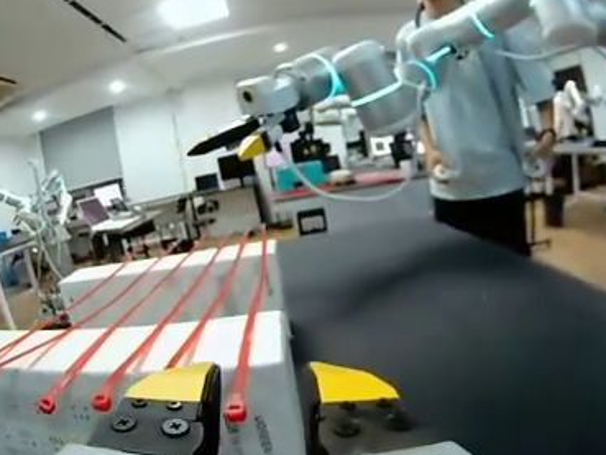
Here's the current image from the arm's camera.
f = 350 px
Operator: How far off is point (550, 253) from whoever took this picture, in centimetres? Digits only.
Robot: 232.6
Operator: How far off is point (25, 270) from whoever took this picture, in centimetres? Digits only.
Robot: 415.0
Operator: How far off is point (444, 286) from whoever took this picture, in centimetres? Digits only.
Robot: 46.1
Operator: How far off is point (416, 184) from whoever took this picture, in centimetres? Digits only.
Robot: 186.9
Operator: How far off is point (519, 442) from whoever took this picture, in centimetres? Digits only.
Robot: 17.2
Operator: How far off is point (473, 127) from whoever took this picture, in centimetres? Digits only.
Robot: 85.3
